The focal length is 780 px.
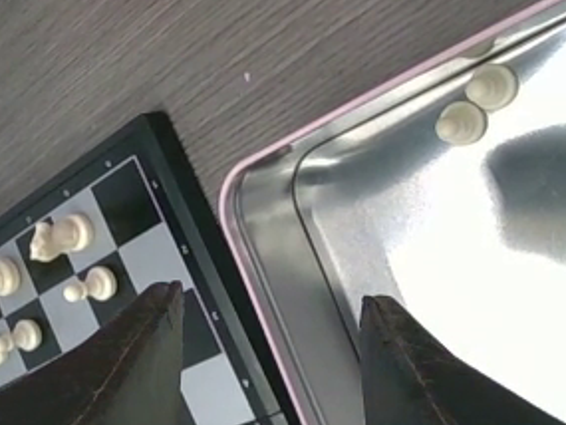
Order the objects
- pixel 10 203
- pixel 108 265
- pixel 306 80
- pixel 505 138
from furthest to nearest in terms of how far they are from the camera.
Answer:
pixel 10 203 > pixel 108 265 > pixel 306 80 > pixel 505 138

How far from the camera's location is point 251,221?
0.285 m

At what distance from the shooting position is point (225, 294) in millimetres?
332

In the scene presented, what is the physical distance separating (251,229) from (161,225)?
2.85 inches

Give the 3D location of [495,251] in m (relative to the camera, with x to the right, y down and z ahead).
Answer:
(0.077, 0.014, 0.281)

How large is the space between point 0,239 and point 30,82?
8.2 cm

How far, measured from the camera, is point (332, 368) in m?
0.297

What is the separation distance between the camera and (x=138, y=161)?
0.345 m

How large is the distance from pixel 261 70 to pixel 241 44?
0.048 feet

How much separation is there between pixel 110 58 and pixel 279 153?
0.131 metres

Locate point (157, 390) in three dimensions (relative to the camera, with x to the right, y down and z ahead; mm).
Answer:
(-19, 27, 119)

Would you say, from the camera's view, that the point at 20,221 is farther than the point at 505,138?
Yes

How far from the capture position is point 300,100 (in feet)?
1.037

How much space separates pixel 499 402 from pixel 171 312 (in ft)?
0.204

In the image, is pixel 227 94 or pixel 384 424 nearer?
pixel 384 424

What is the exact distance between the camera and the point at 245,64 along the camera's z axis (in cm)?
32.7

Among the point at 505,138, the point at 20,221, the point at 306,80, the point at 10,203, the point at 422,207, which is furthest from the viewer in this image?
the point at 10,203

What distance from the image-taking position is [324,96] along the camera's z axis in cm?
31.0

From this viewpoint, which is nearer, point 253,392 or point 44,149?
point 253,392

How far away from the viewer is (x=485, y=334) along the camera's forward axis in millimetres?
287

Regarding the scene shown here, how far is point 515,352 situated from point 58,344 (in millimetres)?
225

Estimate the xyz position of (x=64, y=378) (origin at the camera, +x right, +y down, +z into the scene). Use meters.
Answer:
(-0.027, 0.021, 0.097)

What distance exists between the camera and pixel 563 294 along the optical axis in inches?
10.66
